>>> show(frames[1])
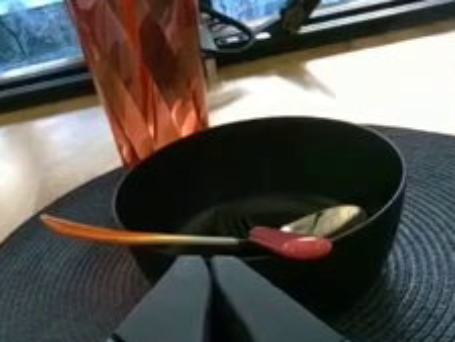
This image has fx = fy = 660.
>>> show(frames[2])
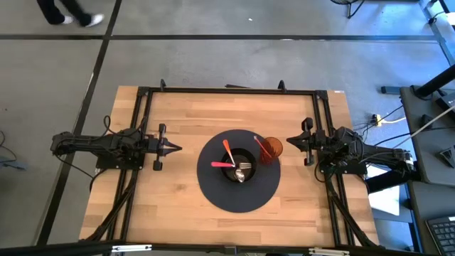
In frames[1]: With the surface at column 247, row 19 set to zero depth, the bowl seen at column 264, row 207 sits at -41.8 cm.
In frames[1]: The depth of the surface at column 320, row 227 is 39.6 cm.
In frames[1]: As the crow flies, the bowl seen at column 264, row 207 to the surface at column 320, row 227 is 5.4 cm.
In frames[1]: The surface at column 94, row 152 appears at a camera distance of 58.3 cm.
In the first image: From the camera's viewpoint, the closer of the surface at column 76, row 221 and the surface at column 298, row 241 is the surface at column 298, row 241.
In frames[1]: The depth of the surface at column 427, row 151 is 48.4 cm.
